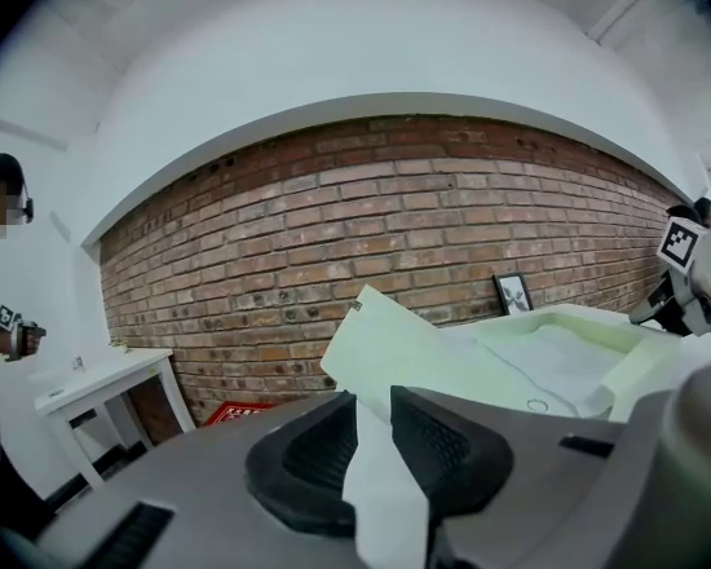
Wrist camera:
How far back from the lens is the spot at [286, 370]? Use millimeters.
Answer:
Approx. 602mm.
How far back from the lens is the spot at [438, 146]? Use millimeters.
Answer:
Approx. 525mm.
How far back from the lens is the spot at [459, 260]? Use millimeters.
Answer:
Approx. 536mm.
How far back from the lens is the spot at [296, 172]? Use millimeters.
Answer:
Approx. 572mm.
How far back from the lens is the spot at [191, 300]? Use millimeters.
Answer:
Approx. 630mm.
